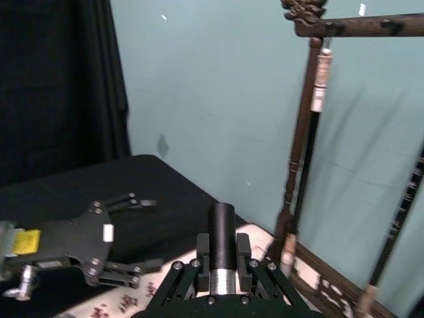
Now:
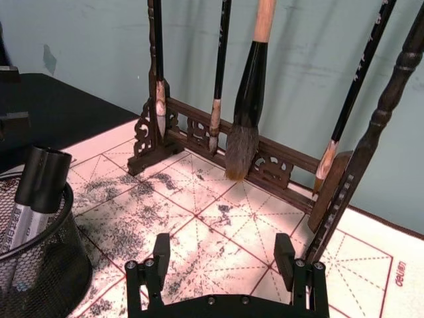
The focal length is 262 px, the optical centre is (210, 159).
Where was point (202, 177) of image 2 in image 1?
out of view
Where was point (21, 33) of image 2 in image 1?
[144, 121]
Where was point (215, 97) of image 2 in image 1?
[370, 283]
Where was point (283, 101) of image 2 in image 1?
out of view
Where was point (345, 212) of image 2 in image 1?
out of view
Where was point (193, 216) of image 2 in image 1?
out of view
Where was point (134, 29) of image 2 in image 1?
[253, 142]
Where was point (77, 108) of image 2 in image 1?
[184, 204]
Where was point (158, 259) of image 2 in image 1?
on the gripper
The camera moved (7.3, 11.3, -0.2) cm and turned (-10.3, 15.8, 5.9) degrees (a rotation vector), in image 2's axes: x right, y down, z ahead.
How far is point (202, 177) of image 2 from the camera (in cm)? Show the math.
Same point in image 1: out of view, so can't triangulate
Depth by eye ≈ 37.3 cm
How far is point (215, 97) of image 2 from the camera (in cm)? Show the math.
Same point in image 1: (370, 283)
Lens distortion: small
Without the rotation = (370, 283) rotated by (10.3, -15.8, -5.9) degrees = (285, 208)
Parallax in y = 208 - 97 = 111 px
Pixels from centre = 208 - 159 = 49 px
Depth = (focal length * move down - pixels from centre * move ahead) / parallax = (262 * 11.3 - 49 * (-0.2)) / 111 = (2960.6 - (-9.8)) / 111 = 2970.4 / 111 = 26.8 cm
